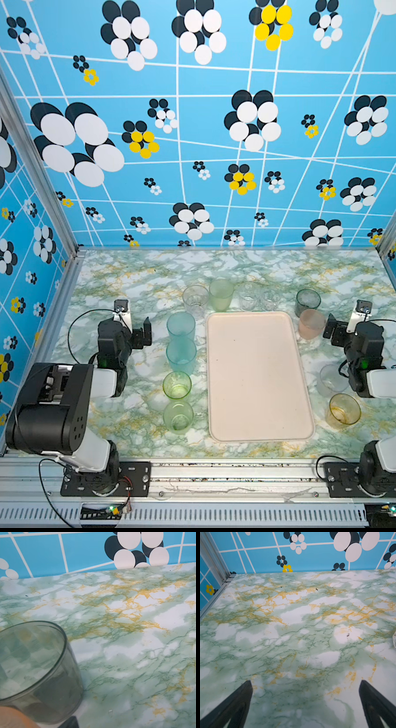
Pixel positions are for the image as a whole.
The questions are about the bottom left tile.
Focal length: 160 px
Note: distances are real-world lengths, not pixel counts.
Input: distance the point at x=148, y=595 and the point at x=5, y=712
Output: The direct distance between the point at x=148, y=595 and the point at x=5, y=712 works out to 25.8 centimetres.
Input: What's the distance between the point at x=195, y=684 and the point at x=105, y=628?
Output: The 3D distance between the point at x=195, y=684 and the point at x=105, y=628 comes to 15.7 centimetres.
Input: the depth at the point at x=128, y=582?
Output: The distance from the camera to the point at x=128, y=582 comes out to 34.4 centimetres.
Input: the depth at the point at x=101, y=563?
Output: As far as I can tell, the point at x=101, y=563 is 43.9 centimetres from the camera.
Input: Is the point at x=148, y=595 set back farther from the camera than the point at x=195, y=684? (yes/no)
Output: yes
